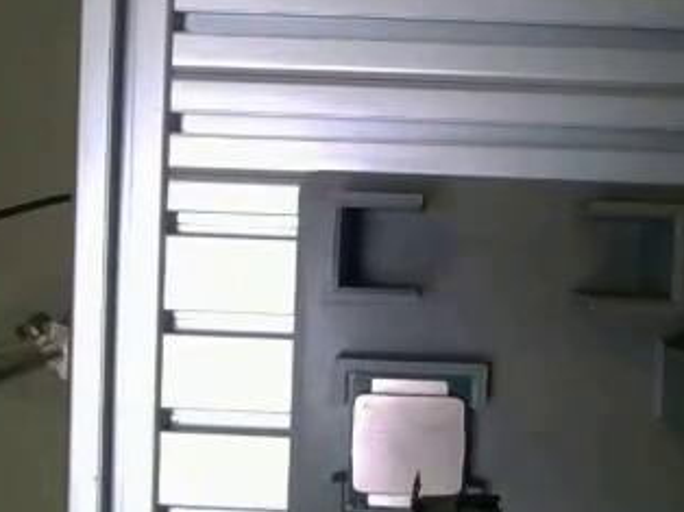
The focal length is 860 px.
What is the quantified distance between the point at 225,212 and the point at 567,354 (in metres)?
0.146

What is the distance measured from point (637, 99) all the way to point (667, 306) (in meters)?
0.091

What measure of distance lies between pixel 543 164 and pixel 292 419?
0.140 m

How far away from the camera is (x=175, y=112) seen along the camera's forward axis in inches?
13.72

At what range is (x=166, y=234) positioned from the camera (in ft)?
1.151

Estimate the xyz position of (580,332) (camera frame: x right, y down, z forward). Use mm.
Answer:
(93, 30, 331)

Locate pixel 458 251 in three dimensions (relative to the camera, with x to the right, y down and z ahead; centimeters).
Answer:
(4.6, -0.2, 33.3)

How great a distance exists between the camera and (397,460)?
1.056 feet

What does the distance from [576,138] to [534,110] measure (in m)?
0.020

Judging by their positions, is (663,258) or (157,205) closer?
(663,258)

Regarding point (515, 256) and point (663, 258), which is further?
point (515, 256)

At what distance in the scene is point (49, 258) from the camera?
1.200 m

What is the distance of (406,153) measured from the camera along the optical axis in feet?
1.117

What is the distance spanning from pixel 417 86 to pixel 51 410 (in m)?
1.005

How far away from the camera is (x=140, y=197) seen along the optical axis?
349 millimetres

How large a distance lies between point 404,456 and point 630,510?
0.309 feet

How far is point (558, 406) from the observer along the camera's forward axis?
33.2 cm

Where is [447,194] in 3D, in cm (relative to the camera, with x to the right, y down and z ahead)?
(4.1, -2.4, 33.4)

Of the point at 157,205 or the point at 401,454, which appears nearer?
the point at 401,454

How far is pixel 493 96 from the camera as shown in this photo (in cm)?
33.8

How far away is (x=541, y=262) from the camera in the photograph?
13.04 inches
